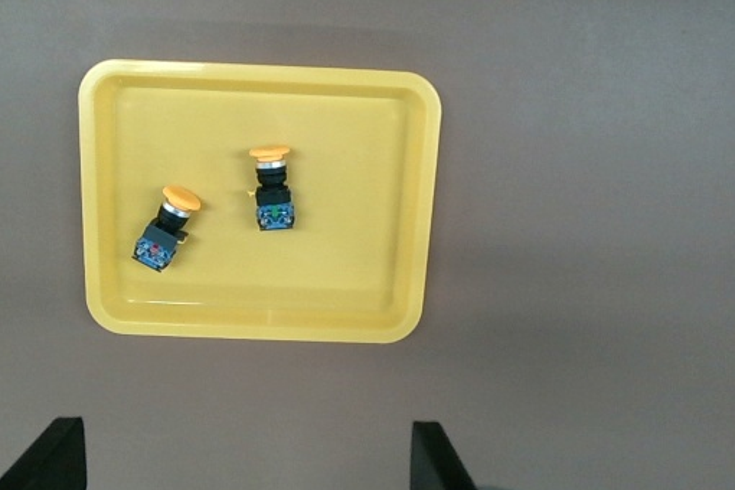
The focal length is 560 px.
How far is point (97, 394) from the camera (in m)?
0.601
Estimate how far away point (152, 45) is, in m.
0.524
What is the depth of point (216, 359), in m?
0.593
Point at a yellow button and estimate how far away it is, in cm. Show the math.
Location: (177, 196)
Opposite edges: (162, 189), (200, 208)
Apparent size = sqrt((200 - 162)**2 + (208 - 189)**2) = 42 px
Actual size ~ 3.9 cm
Distance from the camera = focal length * actual size / apparent size = 560 * 3.9 / 42 = 52.0 cm
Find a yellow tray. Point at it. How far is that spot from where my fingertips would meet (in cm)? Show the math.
Where the fingertips would meet: at (255, 434), depth ~ 16.4 cm
Yellow tray: at (337, 278), depth ~ 57.7 cm
Forward = object depth - fingertip depth = 57.7 - 16.4 = 41.3 cm
Right of the fingertips ~ 5.8 cm
Down from the fingertips ~ -1.1 cm
Straight-line distance = sqrt(forward**2 + right**2 + down**2) = sqrt(41.3**2 + 5.8**2 + (-1.1)**2) = 41.7 cm
